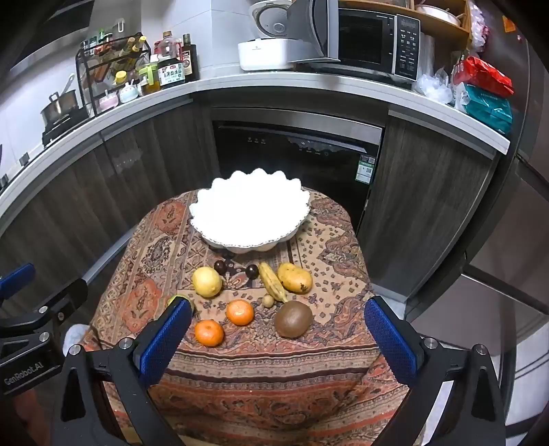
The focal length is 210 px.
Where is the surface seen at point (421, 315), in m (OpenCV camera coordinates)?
(0.544, 0.301, 0.623)

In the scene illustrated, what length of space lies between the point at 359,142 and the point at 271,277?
0.421 metres

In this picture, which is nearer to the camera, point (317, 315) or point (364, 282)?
point (317, 315)

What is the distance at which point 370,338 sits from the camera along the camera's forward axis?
1.035ft

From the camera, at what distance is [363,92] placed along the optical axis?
38.3 centimetres

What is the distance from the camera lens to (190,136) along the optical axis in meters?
0.694

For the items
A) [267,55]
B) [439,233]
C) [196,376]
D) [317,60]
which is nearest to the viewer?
[196,376]

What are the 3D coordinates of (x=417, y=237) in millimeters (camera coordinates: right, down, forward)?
(458, 4, 589)

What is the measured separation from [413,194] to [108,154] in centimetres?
89.1

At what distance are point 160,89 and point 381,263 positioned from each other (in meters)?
1.096

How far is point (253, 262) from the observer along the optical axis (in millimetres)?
449

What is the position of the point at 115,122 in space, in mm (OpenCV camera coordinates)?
(-463, -323, 406)

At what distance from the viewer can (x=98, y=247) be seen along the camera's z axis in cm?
49.8

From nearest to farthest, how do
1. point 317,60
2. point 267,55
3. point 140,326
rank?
1. point 140,326
2. point 317,60
3. point 267,55

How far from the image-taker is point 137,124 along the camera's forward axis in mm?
478

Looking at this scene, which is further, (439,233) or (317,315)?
(439,233)

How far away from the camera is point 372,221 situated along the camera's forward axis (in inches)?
25.74

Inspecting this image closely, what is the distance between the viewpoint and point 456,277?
1.509 feet

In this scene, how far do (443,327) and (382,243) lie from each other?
46.2 cm

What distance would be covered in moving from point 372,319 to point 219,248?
423mm

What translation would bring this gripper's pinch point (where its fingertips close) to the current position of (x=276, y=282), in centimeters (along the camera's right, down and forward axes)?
(-0.3, 4.9, 25.2)

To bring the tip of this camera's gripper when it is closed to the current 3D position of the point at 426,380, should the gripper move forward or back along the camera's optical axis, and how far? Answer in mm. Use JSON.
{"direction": "back", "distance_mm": 83}

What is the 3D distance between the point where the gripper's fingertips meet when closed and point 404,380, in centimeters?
8.9

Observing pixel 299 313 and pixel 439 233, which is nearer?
pixel 299 313

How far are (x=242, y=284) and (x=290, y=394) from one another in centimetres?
22.9

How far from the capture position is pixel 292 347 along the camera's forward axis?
0.317m

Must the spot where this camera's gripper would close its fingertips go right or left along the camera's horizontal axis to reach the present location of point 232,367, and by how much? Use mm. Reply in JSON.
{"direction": "left", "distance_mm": 74}
